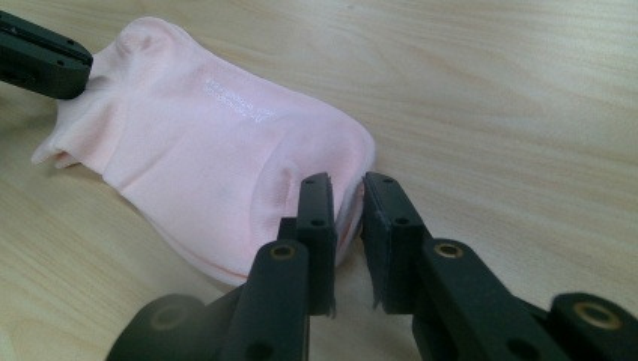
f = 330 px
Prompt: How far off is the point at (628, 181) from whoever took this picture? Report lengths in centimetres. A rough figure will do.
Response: 11

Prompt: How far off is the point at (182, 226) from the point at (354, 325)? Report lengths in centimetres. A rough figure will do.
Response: 7

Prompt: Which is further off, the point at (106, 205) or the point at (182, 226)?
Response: point at (106, 205)

